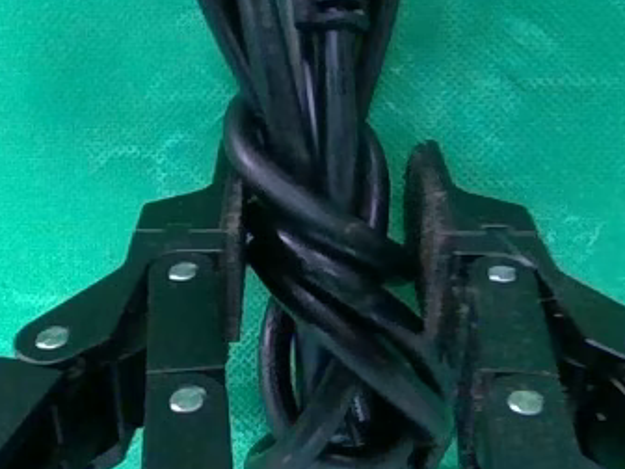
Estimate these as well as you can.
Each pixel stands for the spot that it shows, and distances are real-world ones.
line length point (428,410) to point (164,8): 9 cm
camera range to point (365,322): 15 cm
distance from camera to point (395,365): 15 cm
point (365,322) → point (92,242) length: 7 cm
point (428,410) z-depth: 15 cm
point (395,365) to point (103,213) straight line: 7 cm
